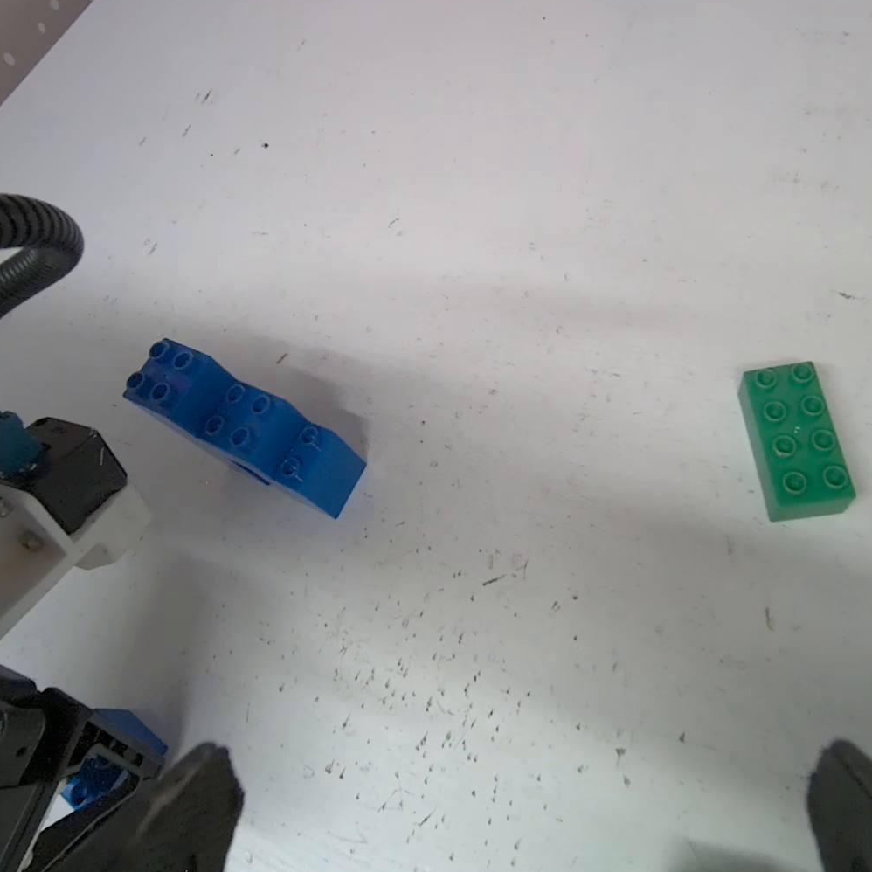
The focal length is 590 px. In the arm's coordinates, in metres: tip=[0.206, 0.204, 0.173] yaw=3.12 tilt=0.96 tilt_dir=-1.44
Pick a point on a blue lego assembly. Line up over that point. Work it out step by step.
Blue lego assembly: pixel (245, 424)
Where the gripper would land: (613, 771)
Gap right in the picture ≈ -0.154 m
Gap up in the picture ≈ 0.129 m
Picture right, in the arm's axes = (cos(yaw), sin(yaw)) = (cos(3.12), sin(3.12)) = (-1.000, 0.022)
Picture up, in the arm's axes = (-sin(yaw), cos(yaw)) = (-0.022, -1.000)
Move = gap right * picture right + gap up * picture up = -0.154 * (-1.000, 0.022) + 0.129 * (-0.022, -1.000) = (0.151, -0.132) m
Target = tip + move = (0.206, 0.204) + (0.151, -0.132) = (0.357, 0.072) m
Length of the move = sqrt(0.151^2 + (-0.132)^2) = 0.201 m
Lined up before the move (within 0.02 m)? 0.201 >= 0.02, so no
